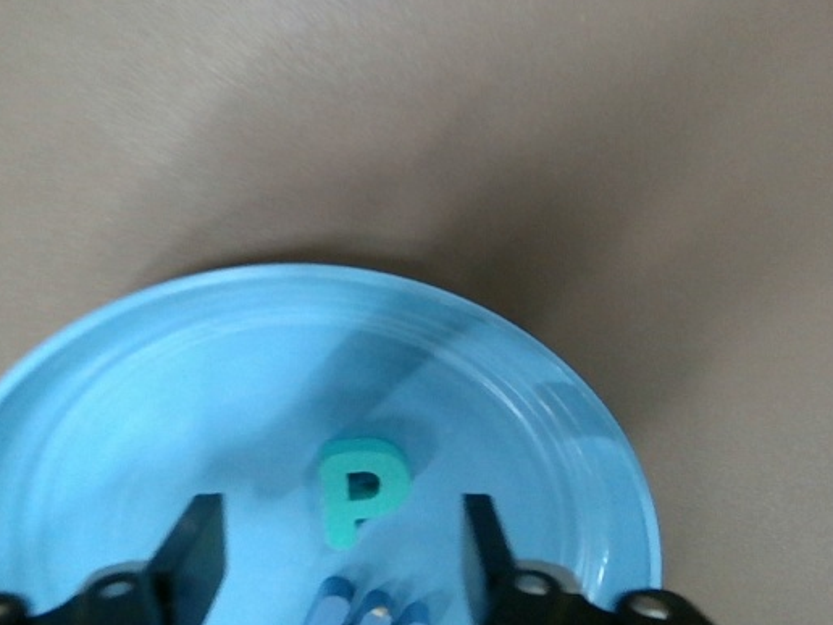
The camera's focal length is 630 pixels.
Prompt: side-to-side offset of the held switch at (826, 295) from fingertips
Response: not visible

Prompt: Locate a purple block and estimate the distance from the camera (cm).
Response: can't see any purple block

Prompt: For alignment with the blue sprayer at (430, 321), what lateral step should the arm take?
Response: not in view

Prompt: At which pixel can you see the plate, and how far away, in cm?
Response: (104, 409), 16.5 cm

